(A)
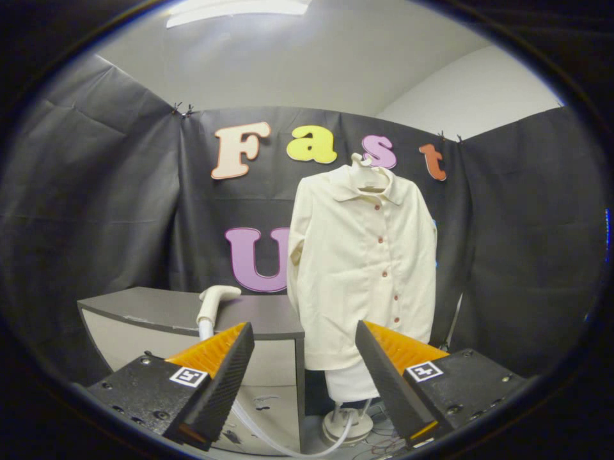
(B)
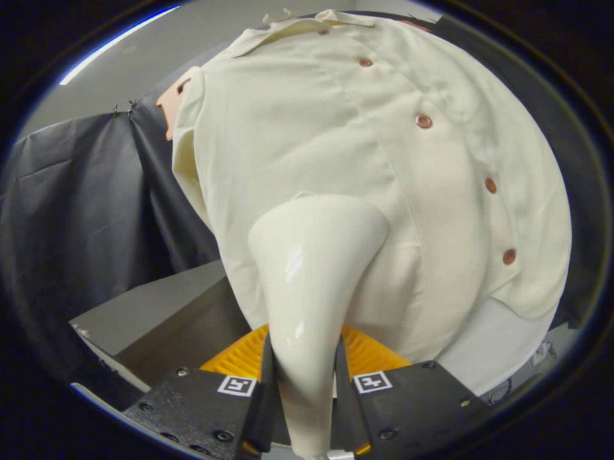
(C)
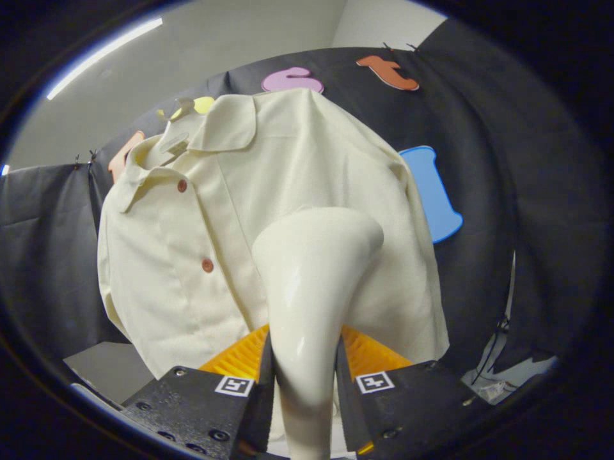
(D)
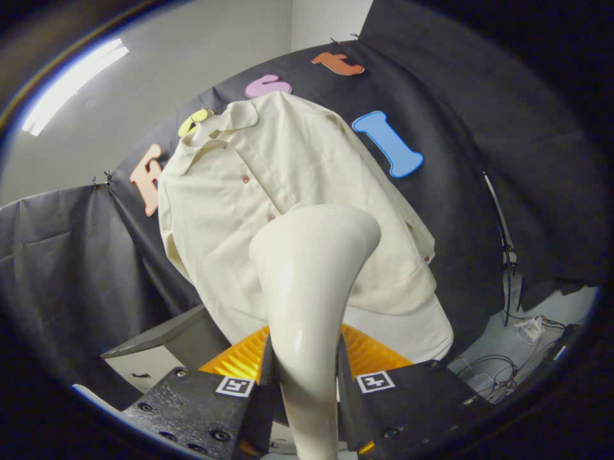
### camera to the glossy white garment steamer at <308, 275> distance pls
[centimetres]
12 centimetres.

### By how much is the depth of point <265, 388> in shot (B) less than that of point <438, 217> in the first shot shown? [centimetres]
86 centimetres.

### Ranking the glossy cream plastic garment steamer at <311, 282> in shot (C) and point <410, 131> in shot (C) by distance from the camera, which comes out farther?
Point <410, 131> in shot (C).

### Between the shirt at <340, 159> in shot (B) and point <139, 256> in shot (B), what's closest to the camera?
The shirt at <340, 159> in shot (B).

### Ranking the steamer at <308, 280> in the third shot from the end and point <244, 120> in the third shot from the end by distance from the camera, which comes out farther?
Point <244, 120> in the third shot from the end.

